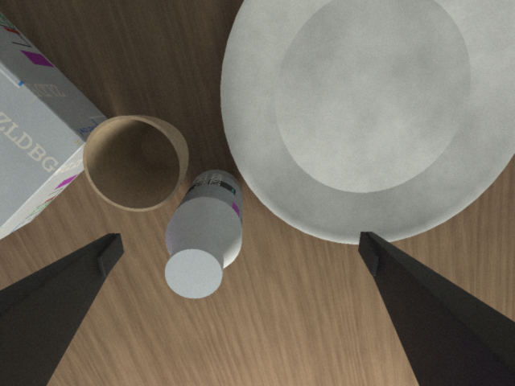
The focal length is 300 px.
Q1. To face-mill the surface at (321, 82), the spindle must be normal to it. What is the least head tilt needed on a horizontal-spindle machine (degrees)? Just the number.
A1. 90

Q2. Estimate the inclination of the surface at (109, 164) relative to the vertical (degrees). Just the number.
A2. 7

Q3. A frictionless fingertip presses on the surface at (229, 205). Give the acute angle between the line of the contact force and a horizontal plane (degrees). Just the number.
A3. 0

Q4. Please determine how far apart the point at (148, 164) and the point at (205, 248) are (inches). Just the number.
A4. 5.6

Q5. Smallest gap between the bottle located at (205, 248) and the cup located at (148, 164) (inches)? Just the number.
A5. 0.3

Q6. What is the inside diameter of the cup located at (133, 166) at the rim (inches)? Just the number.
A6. 2.4

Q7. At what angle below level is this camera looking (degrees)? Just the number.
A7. 72

